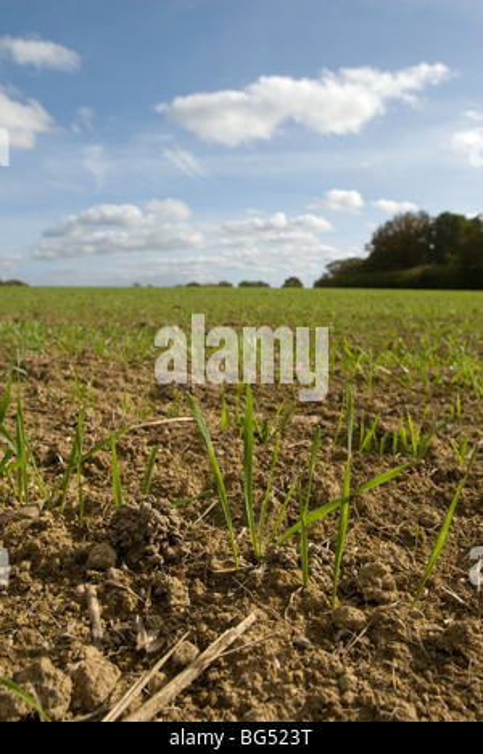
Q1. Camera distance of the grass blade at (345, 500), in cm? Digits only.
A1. 30.4

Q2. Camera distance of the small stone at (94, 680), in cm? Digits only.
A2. 28.1

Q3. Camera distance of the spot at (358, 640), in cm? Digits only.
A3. 30.1

